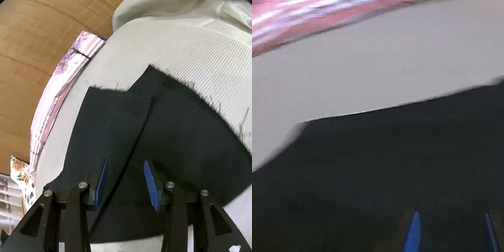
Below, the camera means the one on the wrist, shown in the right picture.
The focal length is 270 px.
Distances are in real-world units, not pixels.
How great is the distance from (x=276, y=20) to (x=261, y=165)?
26.8cm

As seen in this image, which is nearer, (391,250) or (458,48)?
(391,250)

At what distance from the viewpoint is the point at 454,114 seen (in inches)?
11.57

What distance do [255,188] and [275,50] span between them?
0.949 ft

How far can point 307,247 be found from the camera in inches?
8.47

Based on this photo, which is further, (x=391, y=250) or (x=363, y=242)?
(x=363, y=242)

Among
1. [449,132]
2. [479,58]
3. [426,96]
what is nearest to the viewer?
[449,132]

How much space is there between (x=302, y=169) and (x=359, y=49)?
22.5 centimetres

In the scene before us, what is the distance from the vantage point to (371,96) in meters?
0.339

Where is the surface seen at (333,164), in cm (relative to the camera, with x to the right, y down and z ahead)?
(-4.6, 3.7, 26.7)

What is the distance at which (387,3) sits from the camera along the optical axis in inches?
18.88

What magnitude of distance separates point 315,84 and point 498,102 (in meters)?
0.248

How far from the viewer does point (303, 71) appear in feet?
1.307

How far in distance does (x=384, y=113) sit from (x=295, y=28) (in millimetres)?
270

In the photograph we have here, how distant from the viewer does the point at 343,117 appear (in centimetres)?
30.4

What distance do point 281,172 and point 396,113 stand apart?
0.472 feet

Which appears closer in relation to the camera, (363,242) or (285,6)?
(363,242)

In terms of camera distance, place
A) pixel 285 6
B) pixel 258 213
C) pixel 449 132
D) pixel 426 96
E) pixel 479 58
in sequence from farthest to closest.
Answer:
pixel 285 6, pixel 479 58, pixel 426 96, pixel 449 132, pixel 258 213

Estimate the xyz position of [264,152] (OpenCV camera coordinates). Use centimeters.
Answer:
(-14.1, 2.9, 30.7)

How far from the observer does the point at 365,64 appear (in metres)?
0.387

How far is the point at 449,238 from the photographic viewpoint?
0.667 feet

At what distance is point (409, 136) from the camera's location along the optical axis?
281mm

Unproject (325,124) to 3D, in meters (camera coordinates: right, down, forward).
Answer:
(-0.059, -0.002, 0.298)
